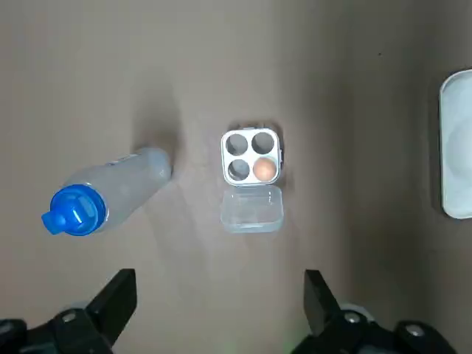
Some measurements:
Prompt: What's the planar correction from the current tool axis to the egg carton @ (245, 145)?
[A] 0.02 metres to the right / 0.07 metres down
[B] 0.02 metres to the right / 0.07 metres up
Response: B

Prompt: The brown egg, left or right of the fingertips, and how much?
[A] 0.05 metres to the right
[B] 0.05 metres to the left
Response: A

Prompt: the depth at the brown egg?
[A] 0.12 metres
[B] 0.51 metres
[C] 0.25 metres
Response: B

